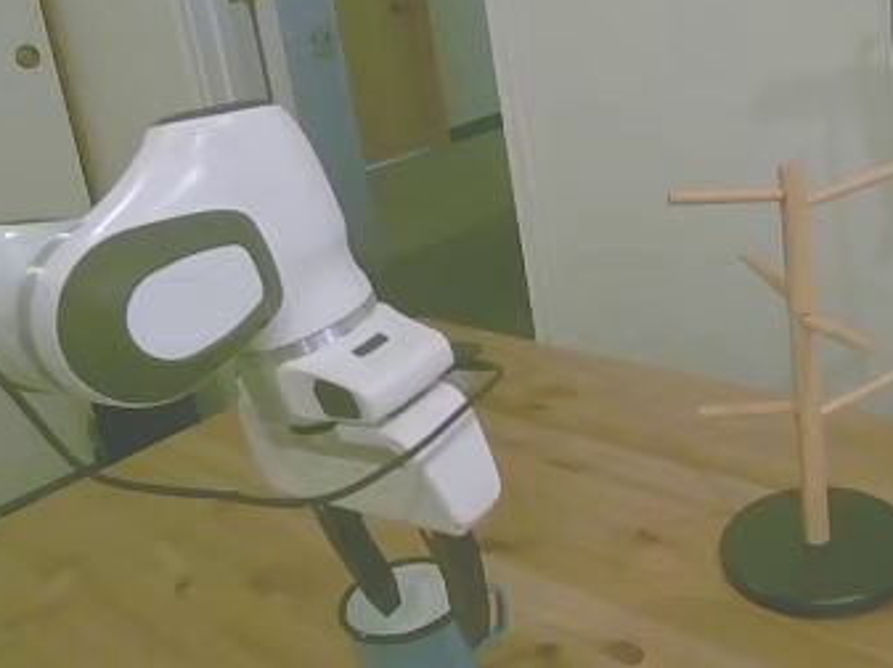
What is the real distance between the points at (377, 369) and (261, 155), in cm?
12.9
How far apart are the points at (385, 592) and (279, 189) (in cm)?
29.8
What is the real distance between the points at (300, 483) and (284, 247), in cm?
18.7
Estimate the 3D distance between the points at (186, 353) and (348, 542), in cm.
22.8
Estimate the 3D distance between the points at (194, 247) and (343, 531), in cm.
25.3
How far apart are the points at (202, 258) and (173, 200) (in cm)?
3.8
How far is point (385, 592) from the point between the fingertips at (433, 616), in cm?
4.2
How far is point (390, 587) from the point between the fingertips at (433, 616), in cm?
4.2
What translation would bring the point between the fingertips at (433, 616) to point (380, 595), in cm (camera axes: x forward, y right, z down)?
1.9, -3.8, -0.6
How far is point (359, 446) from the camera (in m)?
0.600
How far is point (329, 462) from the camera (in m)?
0.624
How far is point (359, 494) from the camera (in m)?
0.618
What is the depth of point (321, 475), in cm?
63.8
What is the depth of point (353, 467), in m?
0.609
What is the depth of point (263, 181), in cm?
55.0
